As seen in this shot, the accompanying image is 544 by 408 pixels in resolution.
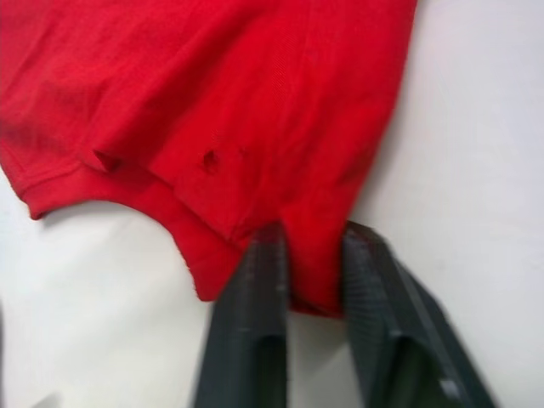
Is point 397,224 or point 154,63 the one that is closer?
point 397,224

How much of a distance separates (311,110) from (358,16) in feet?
0.109

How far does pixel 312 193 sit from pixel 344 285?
25 mm

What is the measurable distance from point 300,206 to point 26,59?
0.212 m

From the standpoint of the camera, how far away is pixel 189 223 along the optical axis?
0.379ft

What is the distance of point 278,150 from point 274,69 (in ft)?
0.108

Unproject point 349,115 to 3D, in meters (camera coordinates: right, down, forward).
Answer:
(0.021, -0.024, 0.091)

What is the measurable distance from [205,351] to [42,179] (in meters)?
0.153

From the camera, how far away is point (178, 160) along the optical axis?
0.399ft

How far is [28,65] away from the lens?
198mm

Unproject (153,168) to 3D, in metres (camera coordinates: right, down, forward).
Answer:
(-0.046, -0.013, 0.129)

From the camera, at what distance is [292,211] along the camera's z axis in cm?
8.7

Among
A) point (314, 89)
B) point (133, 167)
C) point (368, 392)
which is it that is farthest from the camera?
point (133, 167)

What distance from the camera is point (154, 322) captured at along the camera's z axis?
0.114 m

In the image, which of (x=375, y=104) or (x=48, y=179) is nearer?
(x=375, y=104)

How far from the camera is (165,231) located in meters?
0.120

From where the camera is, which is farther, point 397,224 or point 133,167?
point 133,167

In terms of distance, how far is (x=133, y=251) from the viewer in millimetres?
128

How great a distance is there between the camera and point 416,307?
0.206 feet

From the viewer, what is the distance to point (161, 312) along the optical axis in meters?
0.114

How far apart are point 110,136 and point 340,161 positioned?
3.57 inches

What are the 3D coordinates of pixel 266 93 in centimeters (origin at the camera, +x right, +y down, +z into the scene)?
(-0.2, -3.6, 11.0)

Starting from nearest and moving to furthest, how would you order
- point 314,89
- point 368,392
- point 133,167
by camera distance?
point 368,392
point 314,89
point 133,167
